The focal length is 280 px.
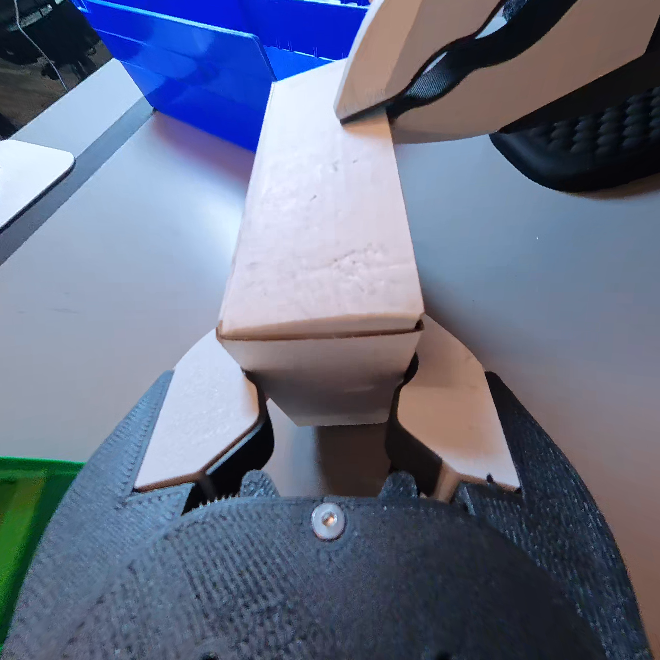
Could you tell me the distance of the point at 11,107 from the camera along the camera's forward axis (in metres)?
2.034

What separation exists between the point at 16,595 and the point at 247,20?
610mm

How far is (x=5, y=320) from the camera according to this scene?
23.7cm

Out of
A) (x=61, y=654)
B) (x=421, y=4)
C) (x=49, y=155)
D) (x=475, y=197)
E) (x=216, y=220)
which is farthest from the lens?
(x=49, y=155)

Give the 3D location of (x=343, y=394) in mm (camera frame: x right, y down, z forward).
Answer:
(5, 25, 107)

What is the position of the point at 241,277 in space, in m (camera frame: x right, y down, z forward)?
(-0.024, -0.014, 0.076)

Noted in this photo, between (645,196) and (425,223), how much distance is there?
0.163m

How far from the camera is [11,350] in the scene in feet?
0.730

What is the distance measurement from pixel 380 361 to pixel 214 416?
0.048 metres

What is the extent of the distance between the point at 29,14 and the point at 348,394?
2564 millimetres

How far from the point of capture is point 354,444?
0.163 meters

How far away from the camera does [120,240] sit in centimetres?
26.4

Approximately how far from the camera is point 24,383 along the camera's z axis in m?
0.208

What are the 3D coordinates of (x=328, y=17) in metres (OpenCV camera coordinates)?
(-0.003, -0.363, 0.325)

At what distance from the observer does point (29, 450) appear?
0.607 ft

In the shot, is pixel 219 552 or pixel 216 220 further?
pixel 216 220

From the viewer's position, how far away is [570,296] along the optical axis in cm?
18.6

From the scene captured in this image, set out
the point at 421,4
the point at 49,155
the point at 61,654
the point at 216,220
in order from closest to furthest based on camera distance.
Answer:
the point at 61,654 < the point at 421,4 < the point at 216,220 < the point at 49,155

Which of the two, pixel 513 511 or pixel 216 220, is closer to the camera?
pixel 513 511

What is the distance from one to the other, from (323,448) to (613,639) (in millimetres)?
134

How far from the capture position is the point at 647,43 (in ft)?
0.274

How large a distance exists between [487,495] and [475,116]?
116 millimetres
